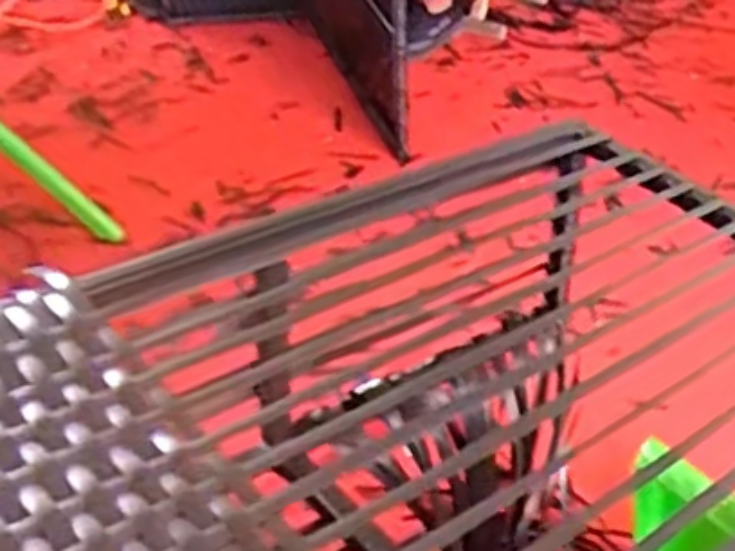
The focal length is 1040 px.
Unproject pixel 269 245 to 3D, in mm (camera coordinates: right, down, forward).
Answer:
(-48, -17, 586)

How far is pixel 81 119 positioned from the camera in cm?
186.1

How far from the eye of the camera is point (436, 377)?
80.9 centimetres

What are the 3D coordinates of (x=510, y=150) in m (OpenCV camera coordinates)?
(0.098, -0.084, 0.689)

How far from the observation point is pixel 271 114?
1744 mm

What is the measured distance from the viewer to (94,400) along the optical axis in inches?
19.25

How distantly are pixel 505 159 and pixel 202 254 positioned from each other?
0.215m

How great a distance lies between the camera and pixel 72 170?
179.8 centimetres

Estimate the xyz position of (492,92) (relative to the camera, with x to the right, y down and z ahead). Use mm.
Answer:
(235, -336, 1892)

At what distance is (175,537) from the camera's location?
0.423m

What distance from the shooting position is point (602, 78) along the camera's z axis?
1941mm

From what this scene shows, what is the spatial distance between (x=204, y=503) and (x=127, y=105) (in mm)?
1557

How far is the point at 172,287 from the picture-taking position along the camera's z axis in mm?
566

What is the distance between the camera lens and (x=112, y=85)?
1.935 m
